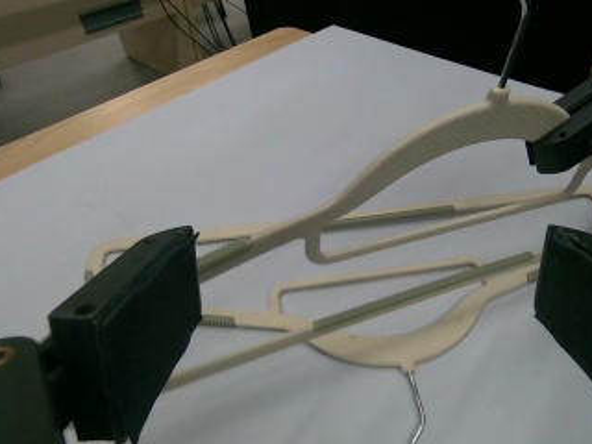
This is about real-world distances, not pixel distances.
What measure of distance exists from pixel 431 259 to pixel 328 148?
0.521ft

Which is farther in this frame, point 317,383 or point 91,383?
point 317,383

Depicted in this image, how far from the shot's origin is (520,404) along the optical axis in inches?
8.44

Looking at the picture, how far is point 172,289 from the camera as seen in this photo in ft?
0.281

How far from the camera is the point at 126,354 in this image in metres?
0.070

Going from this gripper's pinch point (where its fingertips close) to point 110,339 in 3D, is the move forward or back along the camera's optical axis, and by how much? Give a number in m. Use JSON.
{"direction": "back", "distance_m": 0.047}

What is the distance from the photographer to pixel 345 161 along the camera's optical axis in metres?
0.376

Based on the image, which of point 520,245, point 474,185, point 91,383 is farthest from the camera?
point 474,185

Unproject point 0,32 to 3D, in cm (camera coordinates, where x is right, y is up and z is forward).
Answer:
(-83.4, 54.0, 120.1)

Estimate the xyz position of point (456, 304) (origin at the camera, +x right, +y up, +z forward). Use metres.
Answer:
(0.108, -0.055, 0.262)

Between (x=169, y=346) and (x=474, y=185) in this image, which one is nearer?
(x=169, y=346)

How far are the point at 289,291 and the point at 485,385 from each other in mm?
135

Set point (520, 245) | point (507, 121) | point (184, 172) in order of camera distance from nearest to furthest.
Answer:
1. point (507, 121)
2. point (520, 245)
3. point (184, 172)

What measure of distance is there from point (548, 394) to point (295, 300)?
16.1cm

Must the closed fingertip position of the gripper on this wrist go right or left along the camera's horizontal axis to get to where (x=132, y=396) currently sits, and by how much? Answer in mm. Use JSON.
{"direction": "left", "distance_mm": 46}

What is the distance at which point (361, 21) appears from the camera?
1.168 metres

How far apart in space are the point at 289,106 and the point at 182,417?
0.333 m

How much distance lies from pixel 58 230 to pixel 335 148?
0.249m

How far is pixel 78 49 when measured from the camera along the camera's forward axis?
2108 mm

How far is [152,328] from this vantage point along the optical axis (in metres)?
0.078

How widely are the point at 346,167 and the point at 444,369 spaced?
0.200 metres

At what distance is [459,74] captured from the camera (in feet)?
1.608

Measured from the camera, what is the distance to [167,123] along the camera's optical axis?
1.435 feet

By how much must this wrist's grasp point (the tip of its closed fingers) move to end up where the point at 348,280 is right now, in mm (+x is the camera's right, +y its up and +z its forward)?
(19, -33, 168)

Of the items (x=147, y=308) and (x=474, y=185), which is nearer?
(x=147, y=308)

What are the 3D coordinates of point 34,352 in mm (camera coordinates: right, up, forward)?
(-39, -20, 64)

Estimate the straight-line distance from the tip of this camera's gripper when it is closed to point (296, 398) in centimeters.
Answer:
14.9
